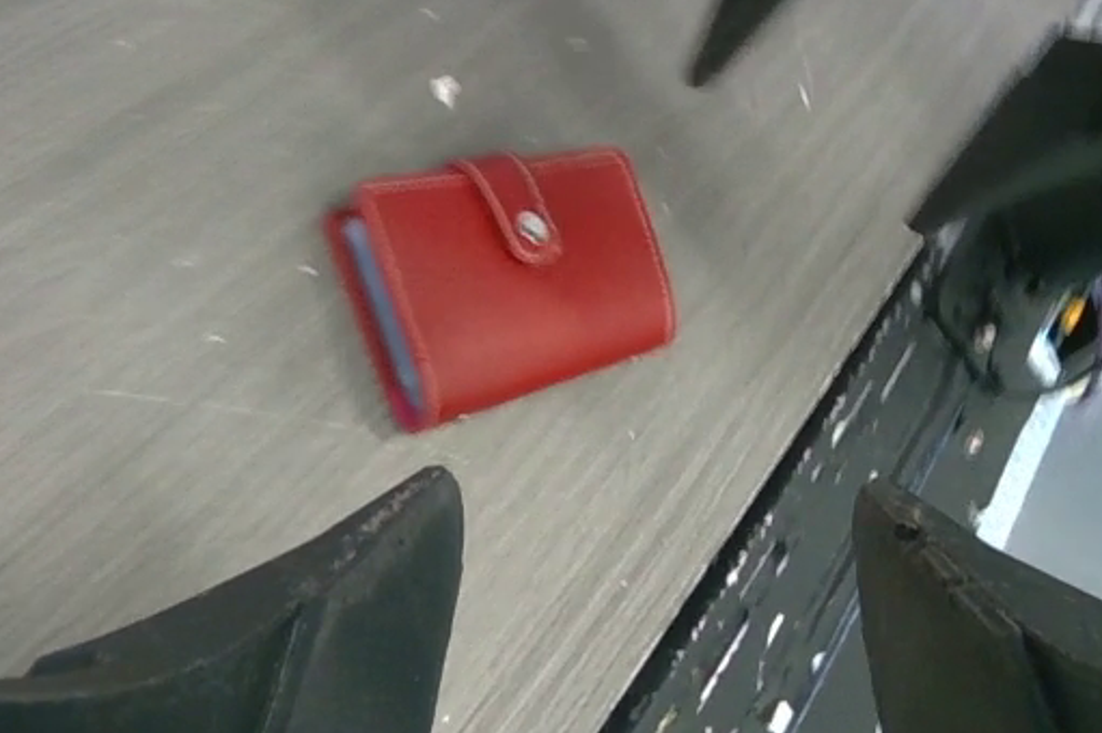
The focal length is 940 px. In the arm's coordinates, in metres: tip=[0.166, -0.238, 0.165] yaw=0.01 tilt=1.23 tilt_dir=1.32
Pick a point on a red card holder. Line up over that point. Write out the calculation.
Red card holder: at (494, 253)
Spot straight below the gripper: (343, 555)
Error right in the image ≈ 0.031 m
Error up in the image ≈ 0.093 m
Image right, in the arm's axes = (cos(yaw), sin(yaw)) = (cos(0.01), sin(0.01)) = (1.000, 0.010)
Image up, in the arm's axes = (-sin(yaw), cos(yaw)) = (-0.010, 1.000)
Move = error right × image right + error up × image up = 0.031 × (1.000, 0.010) + 0.093 × (-0.010, 1.000) = (0.030, 0.093) m
Target = tip + move = (0.166, -0.238) + (0.030, 0.093) = (0.196, -0.145) m
Length of the move = √(0.030² + 0.093²) = 0.098 m
Lined up before moving (within 0.02 m)? 0.098 ≥ 0.02, so no
